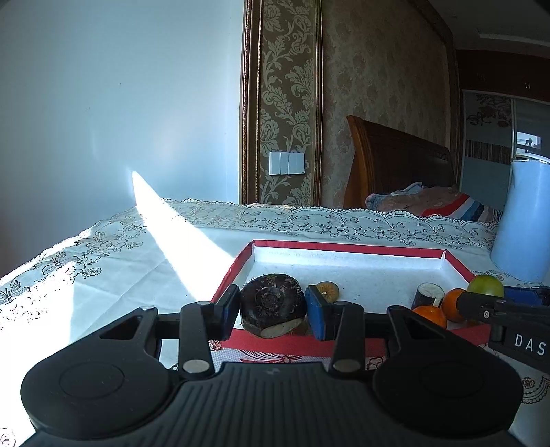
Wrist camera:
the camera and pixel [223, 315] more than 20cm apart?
no
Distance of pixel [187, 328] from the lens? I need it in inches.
approximately 3.2in
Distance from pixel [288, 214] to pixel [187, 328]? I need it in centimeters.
approximately 55.3cm
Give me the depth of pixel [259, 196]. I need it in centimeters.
approximately 97.4cm
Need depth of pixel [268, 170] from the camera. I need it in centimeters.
approximately 96.4cm
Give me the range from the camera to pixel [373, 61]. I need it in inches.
approximately 48.1in
